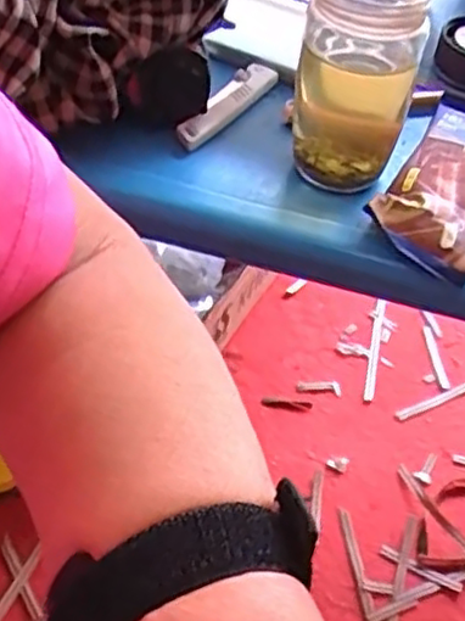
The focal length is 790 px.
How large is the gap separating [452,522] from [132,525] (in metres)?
0.767

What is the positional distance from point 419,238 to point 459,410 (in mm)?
567

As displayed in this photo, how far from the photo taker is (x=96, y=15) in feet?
1.622

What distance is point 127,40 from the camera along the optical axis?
483mm

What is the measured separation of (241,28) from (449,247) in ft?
0.765

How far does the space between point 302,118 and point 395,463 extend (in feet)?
1.805

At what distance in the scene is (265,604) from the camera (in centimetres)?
19.6

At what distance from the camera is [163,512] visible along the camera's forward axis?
21.4cm

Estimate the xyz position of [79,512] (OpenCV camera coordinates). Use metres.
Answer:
(-0.042, 0.056, 0.221)

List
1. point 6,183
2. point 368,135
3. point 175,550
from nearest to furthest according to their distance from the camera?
point 175,550, point 6,183, point 368,135

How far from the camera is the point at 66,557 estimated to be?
22.3 cm

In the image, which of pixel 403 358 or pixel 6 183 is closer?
pixel 6 183

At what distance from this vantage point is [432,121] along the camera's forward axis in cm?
58.8

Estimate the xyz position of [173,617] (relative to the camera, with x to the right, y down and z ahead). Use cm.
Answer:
(-1.4, 7.5, 19.4)

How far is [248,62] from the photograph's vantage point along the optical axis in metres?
0.611

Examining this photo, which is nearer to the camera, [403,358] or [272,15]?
[272,15]

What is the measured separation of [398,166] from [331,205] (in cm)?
7.0

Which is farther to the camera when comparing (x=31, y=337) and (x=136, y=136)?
(x=136, y=136)

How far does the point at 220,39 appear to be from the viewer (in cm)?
60.7

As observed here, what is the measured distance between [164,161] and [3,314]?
31.9 centimetres

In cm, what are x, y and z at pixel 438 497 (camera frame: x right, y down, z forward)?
(24.7, 22.3, 93.6)

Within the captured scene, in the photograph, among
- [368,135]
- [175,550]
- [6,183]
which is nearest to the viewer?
[175,550]

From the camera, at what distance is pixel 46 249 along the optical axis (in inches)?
9.75
